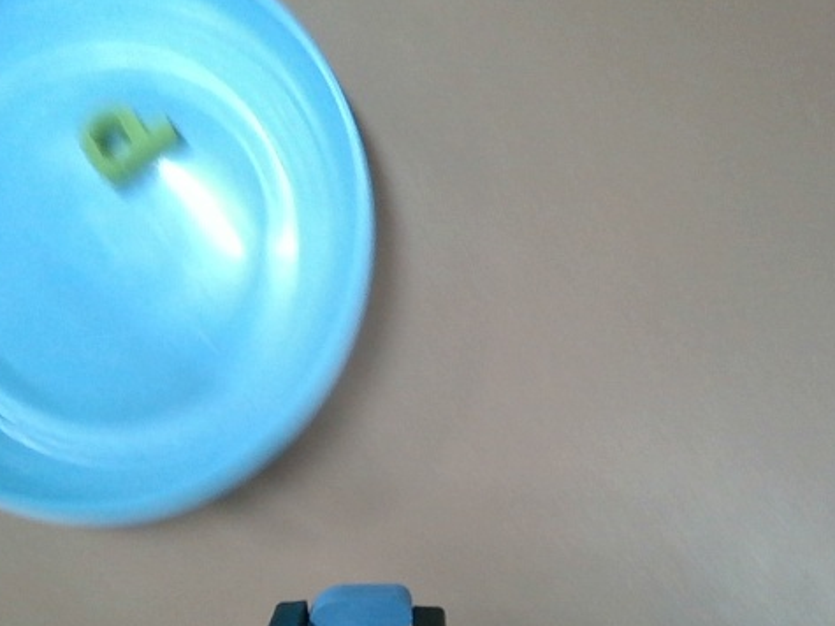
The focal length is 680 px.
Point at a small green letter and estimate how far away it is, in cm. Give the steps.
Position in the image: (120, 145)
Opposite edges: (105, 111), (148, 164)
Span in pixels = sqrt((148 - 105)^2 + (164 - 111)^2) = 68 px
Actual span ≈ 2.4 cm
Distance = focal length * actual span / span in pixels = 680 * 2.4 / 68 = 24.0 cm
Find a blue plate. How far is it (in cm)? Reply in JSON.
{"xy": [104, 194], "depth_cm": 24.8}
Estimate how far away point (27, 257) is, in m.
0.251
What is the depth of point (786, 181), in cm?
23.8
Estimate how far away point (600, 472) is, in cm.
24.7
